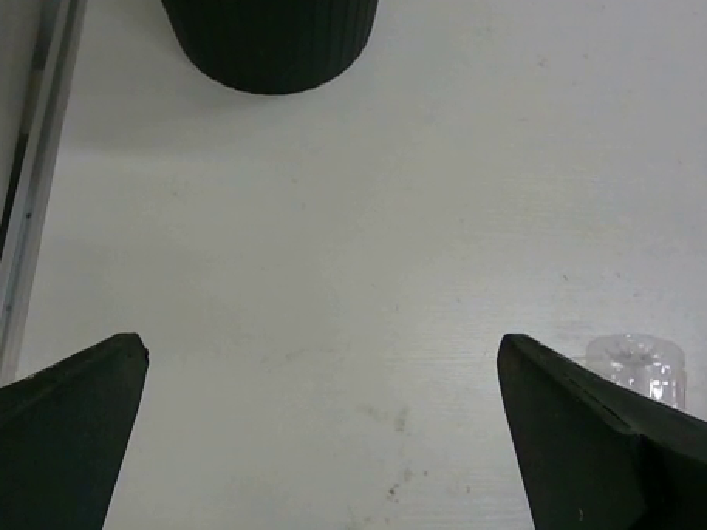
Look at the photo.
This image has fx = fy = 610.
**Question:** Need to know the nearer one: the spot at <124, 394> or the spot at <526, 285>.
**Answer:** The spot at <124, 394>

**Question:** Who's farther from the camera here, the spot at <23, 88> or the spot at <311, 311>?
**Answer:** The spot at <23, 88>

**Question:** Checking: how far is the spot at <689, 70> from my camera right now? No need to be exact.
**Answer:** 56 centimeters

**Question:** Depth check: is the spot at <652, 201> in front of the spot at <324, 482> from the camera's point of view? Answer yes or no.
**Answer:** No

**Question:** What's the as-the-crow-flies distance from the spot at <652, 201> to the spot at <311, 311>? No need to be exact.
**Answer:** 30 centimeters

